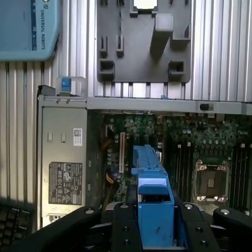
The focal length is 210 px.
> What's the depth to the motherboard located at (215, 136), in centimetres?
44.1 centimetres
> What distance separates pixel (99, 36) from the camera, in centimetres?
45.4 centimetres
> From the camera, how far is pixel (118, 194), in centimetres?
45.6 centimetres
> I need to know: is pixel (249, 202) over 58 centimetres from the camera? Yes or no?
no
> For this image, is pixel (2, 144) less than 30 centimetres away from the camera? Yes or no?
no
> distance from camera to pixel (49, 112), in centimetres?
30.7 centimetres
